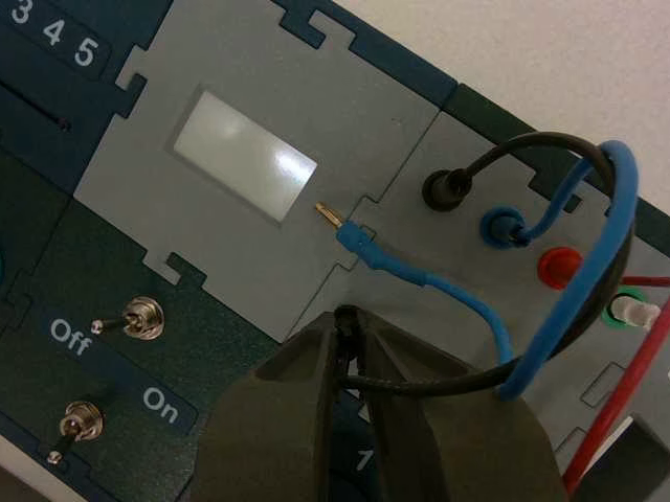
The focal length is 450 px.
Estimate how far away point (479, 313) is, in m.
0.15
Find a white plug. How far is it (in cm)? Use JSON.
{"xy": [626, 310], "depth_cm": 13.7}
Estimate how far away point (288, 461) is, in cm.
6.9
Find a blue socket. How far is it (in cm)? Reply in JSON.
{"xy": [504, 225], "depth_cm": 14.6}
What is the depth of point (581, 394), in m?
0.15
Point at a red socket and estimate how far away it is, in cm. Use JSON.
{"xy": [561, 268], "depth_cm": 14.4}
